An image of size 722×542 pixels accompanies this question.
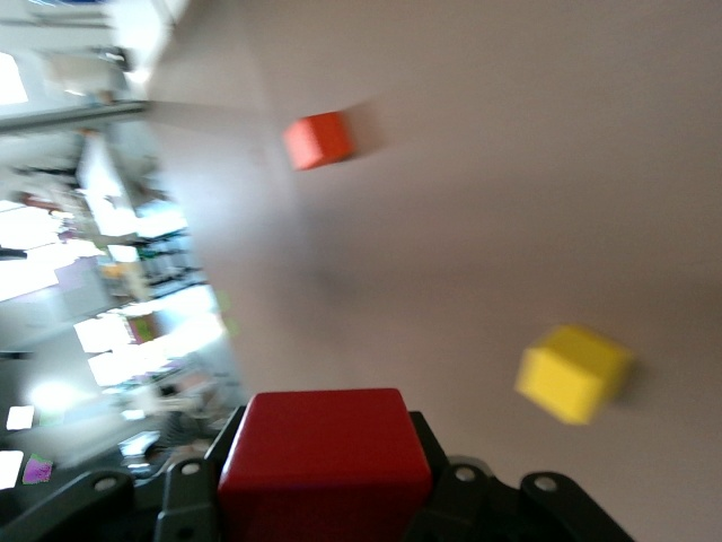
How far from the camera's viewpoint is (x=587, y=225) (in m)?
0.313

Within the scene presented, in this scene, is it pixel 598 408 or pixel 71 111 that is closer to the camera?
pixel 598 408

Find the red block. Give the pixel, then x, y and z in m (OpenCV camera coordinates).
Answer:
[325,457], at (-0.010, 0.049, 0.115)

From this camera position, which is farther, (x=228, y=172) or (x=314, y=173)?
(x=228, y=172)

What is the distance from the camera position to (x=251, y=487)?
0.106 meters

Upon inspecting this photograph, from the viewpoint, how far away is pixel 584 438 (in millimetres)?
378

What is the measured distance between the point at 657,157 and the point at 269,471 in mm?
282

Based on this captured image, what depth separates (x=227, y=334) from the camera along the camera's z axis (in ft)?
4.196

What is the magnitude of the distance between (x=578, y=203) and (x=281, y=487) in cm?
28.9

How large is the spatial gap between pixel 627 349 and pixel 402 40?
318mm

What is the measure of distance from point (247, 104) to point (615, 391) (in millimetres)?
622

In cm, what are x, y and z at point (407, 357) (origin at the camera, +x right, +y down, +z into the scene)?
(5.6, 10.7, 55.4)

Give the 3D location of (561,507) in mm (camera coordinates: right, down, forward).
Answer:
(45, 53, 98)

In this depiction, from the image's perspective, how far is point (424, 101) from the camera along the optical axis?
1.291ft

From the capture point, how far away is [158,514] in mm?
100

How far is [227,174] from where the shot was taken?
84.7 centimetres

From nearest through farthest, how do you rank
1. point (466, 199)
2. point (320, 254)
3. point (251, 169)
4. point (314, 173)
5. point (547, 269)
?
point (547, 269)
point (466, 199)
point (314, 173)
point (320, 254)
point (251, 169)

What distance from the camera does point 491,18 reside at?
0.317m
